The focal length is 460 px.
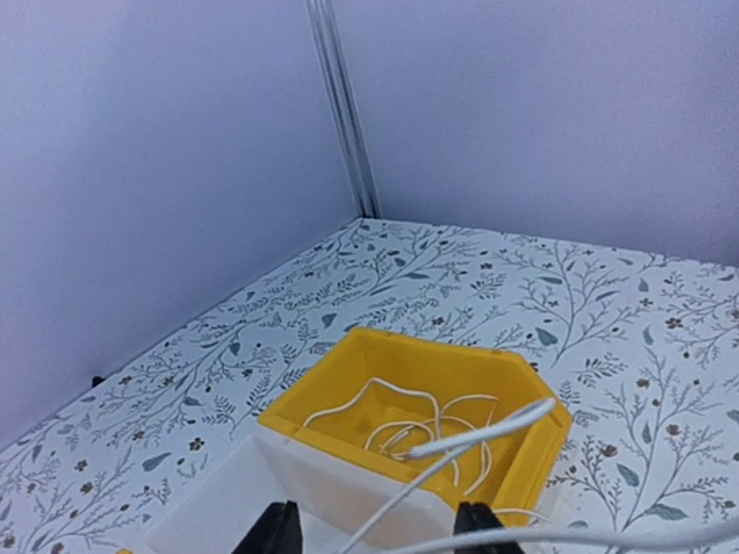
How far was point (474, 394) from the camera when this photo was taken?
32.1 centimetres

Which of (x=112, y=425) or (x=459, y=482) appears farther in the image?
(x=112, y=425)

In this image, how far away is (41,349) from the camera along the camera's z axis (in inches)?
19.30

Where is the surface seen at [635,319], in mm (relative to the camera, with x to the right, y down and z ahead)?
(266, 42, 411)

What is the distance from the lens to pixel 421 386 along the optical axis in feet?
1.15

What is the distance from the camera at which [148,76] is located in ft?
1.79

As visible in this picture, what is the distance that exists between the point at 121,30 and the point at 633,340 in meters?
0.71

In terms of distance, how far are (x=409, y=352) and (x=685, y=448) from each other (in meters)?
0.22

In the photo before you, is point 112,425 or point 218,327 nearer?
point 112,425

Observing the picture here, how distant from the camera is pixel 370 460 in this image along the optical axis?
0.24m

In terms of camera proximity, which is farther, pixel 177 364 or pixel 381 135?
pixel 381 135

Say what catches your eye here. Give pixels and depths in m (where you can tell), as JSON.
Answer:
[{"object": "yellow bin", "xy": [355, 353], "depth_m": 0.362}, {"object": "white cable", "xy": [564, 534]}, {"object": "clear tray", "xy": [219, 511]}]

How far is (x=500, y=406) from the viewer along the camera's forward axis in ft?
1.02

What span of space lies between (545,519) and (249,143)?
2.088 ft

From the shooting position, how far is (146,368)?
53.7 centimetres

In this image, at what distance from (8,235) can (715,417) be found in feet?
2.44

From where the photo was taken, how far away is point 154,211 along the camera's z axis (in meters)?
0.59

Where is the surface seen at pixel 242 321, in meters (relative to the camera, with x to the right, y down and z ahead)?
(-0.167, 0.058, 0.593)
